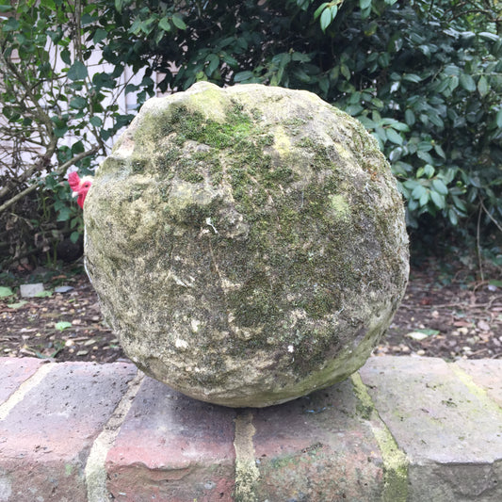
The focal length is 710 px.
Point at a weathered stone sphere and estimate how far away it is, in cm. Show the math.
Pixel: (245, 244)
Edges: (137, 117), (355, 368)
Apparent size = sqrt((355 - 137)^2 + (368 - 117)^2) = 332 px
True size ≈ 33.8 cm
Distance from the camera = focal length * true size / apparent size = 710 * 33.8 / 332 = 72.3 cm
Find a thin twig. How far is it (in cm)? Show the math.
Pixel: (479, 242)
Edges: (481, 202), (481, 281)
Apparent size = 281 - 202 = 79 px
True size ≈ 14.9 cm
Distance from the camera = focal length * true size / apparent size = 710 * 14.9 / 79 = 133.9 cm
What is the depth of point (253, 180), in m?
0.712
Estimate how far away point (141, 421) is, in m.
0.786
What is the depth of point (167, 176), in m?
0.718
